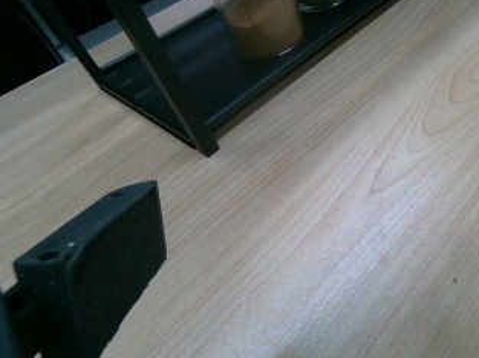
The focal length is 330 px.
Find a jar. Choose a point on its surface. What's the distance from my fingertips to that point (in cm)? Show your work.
Where the fingertips would meet: pixel (317, 194), depth ≈ 11.2 cm
Jar: pixel (262, 17), depth ≈ 22.3 cm
Ahead = object depth - fingertip depth = 22.3 - 11.2 = 11.1 cm
Right of the fingertips ≈ -2.6 cm
Down from the fingertips ≈ -11.3 cm
Distance = √(ahead² + right² + down²) = √(11.1² + (-2.6)² + (-11.3)²) = 16.1 cm
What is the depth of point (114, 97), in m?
0.284
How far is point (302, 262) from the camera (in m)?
0.130
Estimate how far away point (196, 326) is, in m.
0.122
